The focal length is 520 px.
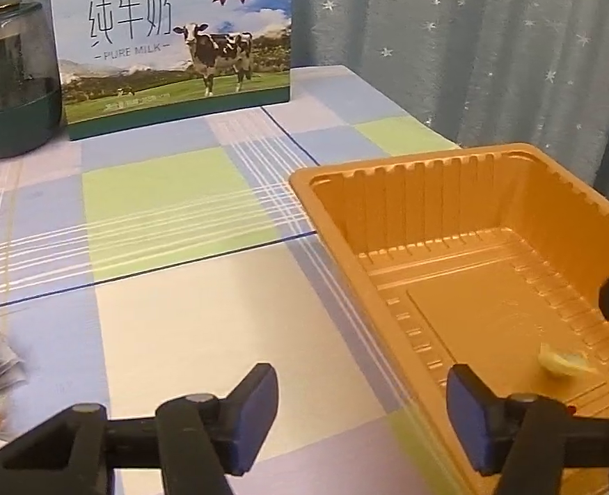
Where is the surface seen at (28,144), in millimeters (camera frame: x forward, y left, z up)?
(519, 314, 114)

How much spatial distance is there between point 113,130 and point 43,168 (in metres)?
0.098

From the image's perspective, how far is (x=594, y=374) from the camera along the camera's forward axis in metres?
0.286

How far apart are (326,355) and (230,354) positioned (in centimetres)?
5.9

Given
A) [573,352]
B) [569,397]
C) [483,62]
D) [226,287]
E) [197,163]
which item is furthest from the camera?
[483,62]

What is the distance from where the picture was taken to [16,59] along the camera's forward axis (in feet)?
1.549

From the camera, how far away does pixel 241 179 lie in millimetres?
471

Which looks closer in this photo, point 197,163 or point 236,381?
point 236,381

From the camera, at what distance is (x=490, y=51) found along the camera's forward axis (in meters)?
0.999

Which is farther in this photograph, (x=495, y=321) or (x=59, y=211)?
(x=59, y=211)

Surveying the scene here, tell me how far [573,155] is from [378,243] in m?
0.942

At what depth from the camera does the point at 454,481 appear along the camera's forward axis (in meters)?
0.237

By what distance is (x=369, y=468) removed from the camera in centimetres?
24.6

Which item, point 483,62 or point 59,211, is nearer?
point 59,211

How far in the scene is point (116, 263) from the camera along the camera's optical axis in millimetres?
375

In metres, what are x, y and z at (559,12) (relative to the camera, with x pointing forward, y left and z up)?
(0.939, -0.537, 0.513)

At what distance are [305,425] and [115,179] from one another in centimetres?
31.9

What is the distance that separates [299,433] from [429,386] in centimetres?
8.8

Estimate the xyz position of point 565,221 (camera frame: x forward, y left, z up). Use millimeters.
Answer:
(362, -199, 21)

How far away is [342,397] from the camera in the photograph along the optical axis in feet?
0.929

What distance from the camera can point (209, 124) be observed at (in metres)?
0.578

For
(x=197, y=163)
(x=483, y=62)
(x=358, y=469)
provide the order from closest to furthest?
(x=358, y=469) < (x=197, y=163) < (x=483, y=62)

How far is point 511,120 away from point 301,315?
972 millimetres
